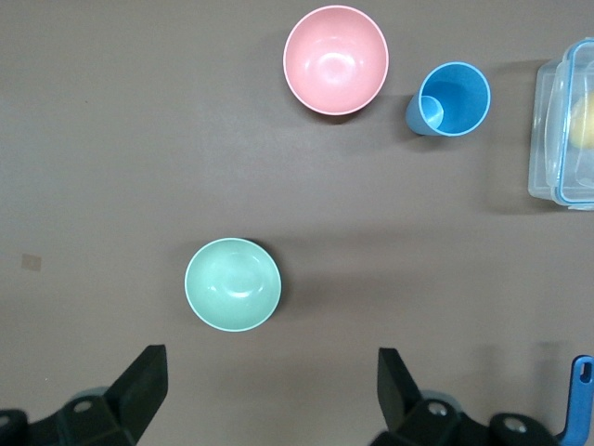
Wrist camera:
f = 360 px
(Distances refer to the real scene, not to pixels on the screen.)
As the crow flies, the spot at column 140, row 363 to the spot at column 320, row 247 is 42.1 cm.
The camera is separated from the spot at column 140, row 363 by 13.1 cm.
From the spot at column 460, row 296 to the spot at column 64, row 19 it is 70.5 cm.
